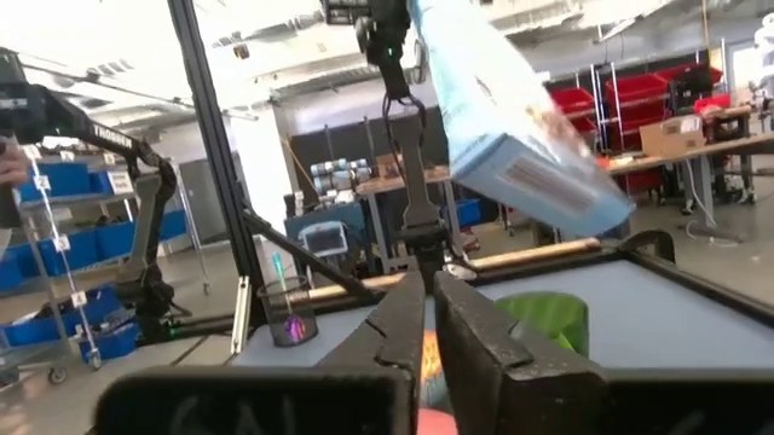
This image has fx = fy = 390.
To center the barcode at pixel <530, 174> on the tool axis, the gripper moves 10 cm to the right and 2 cm down.
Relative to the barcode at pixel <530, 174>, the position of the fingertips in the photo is lower.
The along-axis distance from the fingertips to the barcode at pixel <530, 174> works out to 22 cm.
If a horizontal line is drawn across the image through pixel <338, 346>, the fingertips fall above it.
